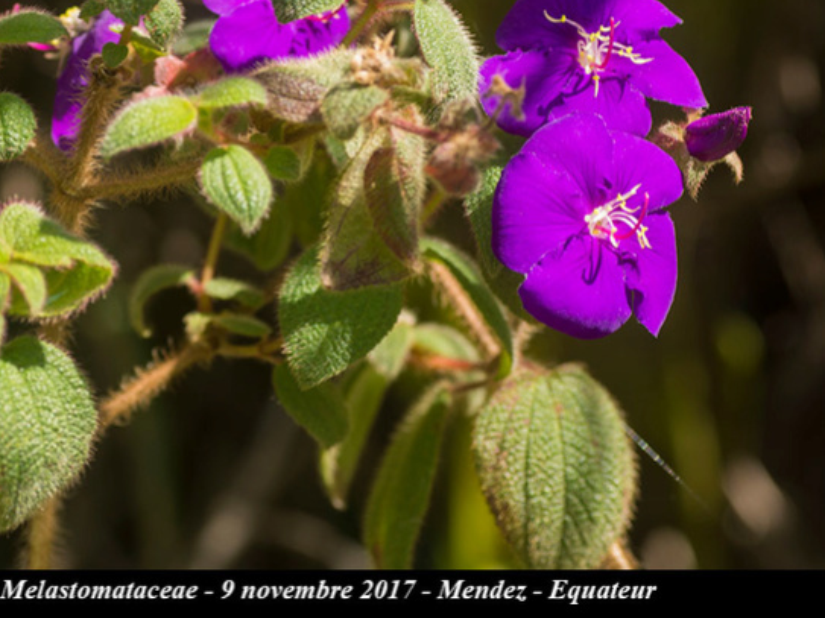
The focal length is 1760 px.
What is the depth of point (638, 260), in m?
0.284
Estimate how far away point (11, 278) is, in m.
0.260
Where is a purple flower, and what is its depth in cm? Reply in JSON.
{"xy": [588, 227], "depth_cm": 28.3}
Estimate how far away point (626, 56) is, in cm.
29.7
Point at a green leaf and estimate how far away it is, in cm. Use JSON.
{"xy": [556, 468], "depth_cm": 29.5}
